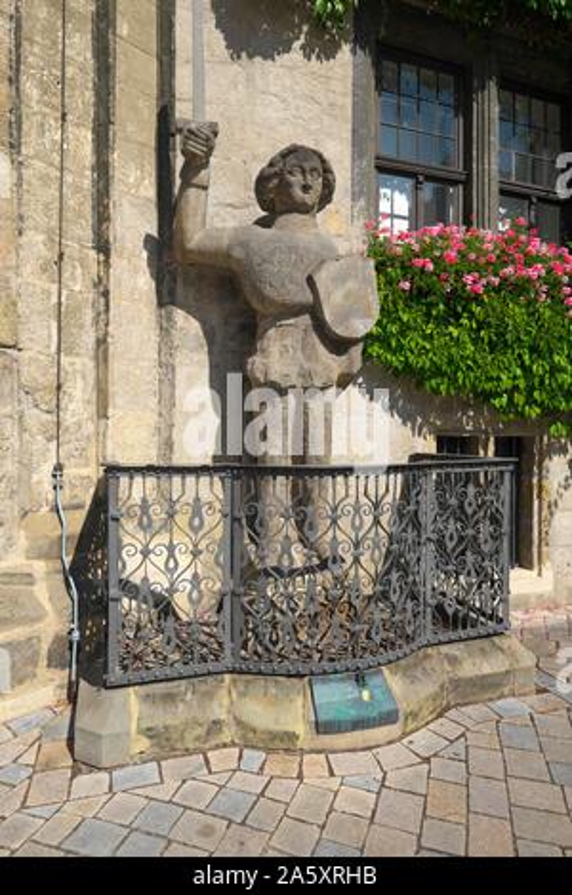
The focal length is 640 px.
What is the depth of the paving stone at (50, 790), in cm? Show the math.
Edges: (28, 788), (69, 787)
Physical size ≈ 16.3 cm
Size in the image = √((69 − 28)² + (788 − 787)²) = 41 px
Distance from the camera = focal length × physical size / size in the image = 640 × 16.3 / 41 = 254.4 cm
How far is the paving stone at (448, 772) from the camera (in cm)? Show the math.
Edges: (430, 767), (466, 774)
Physical size ≈ 15.6 cm
Size in the image = √((466 − 430)² + (774 − 767)²) = 37 px
Distance from the camera = focal length × physical size / size in the image = 640 × 15.6 / 37 = 269.8 cm
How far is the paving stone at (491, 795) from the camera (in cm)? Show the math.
Edges: (488, 779), (488, 815)
Physical size ≈ 14.4 cm
Size in the image = 815 − 779 = 36 px
Distance from the camera = focal length × physical size / size in the image = 640 × 14.4 / 36 = 256.0 cm
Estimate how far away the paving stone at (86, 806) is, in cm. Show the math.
Edges: (63, 809), (106, 803)
Physical size ≈ 16.5 cm
Size in the image = √((106 − 63)² + (809 − 803)²) = 43 px
Distance from the camera = focal length × physical size / size in the image = 640 × 16.5 / 43 = 245.6 cm
